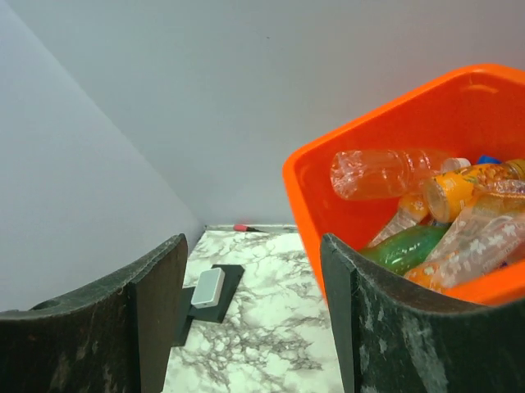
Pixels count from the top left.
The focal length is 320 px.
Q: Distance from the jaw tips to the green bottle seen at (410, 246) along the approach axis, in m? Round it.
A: 0.12 m.
